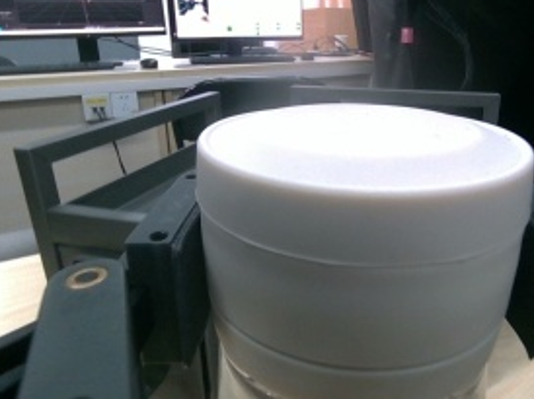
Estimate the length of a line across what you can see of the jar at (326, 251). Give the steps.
Real span ≈ 5.3 cm
Edge pixels: (205, 251), (519, 251)
Apparent span = 519 - 205 = 314 px
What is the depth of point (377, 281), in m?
0.060
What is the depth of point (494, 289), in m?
0.069
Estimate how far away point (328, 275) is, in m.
0.061
